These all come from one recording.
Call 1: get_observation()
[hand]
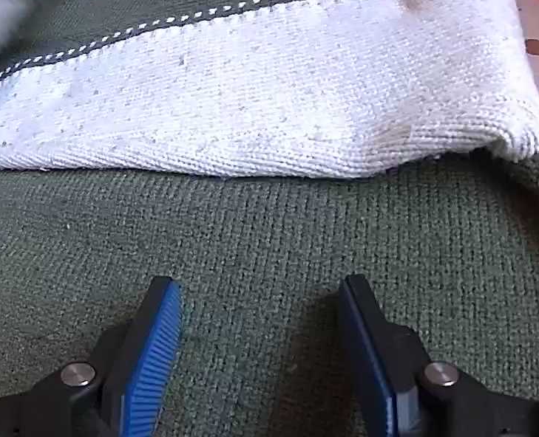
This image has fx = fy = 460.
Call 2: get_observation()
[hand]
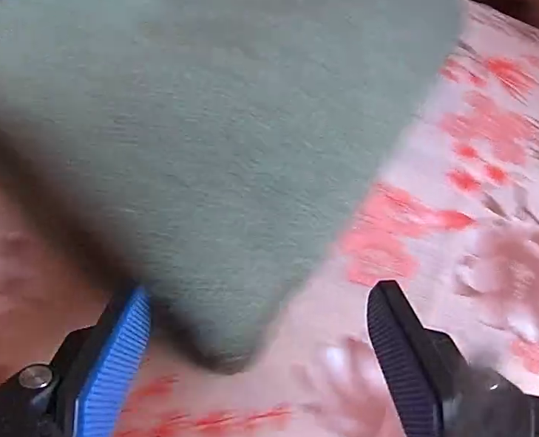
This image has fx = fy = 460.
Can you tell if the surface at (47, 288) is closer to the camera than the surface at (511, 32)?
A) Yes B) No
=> A
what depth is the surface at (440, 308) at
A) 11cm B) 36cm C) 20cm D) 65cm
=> C
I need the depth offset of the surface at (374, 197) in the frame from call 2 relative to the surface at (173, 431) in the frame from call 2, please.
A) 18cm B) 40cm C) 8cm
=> C
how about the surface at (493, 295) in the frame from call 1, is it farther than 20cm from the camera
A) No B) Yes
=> A
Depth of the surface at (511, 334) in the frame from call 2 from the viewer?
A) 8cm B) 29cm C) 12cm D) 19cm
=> D
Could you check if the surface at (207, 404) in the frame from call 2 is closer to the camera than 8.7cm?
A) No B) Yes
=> A
